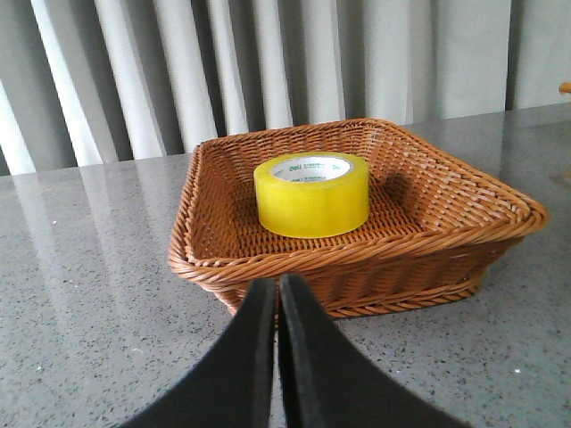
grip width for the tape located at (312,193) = 10.6 cm
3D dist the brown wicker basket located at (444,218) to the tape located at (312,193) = 11.4 cm
